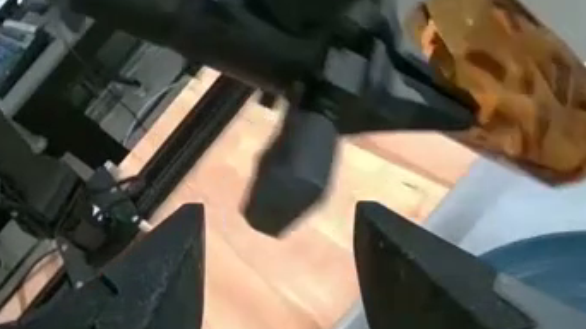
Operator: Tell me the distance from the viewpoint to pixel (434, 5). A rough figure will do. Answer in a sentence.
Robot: In camera coordinates, pixel (434, 5) has a depth of 30 cm.
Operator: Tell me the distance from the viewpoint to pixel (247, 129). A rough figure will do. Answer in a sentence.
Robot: In camera coordinates, pixel (247, 129) has a depth of 70 cm.
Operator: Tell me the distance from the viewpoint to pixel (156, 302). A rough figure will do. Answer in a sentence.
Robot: In camera coordinates, pixel (156, 302) has a depth of 7 cm.
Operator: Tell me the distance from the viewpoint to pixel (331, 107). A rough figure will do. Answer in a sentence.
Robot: In camera coordinates, pixel (331, 107) has a depth of 25 cm.
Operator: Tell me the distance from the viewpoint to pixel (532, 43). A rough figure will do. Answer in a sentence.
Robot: In camera coordinates, pixel (532, 43) has a depth of 30 cm.
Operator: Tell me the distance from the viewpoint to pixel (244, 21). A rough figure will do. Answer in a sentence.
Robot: In camera coordinates, pixel (244, 21) has a depth of 24 cm.
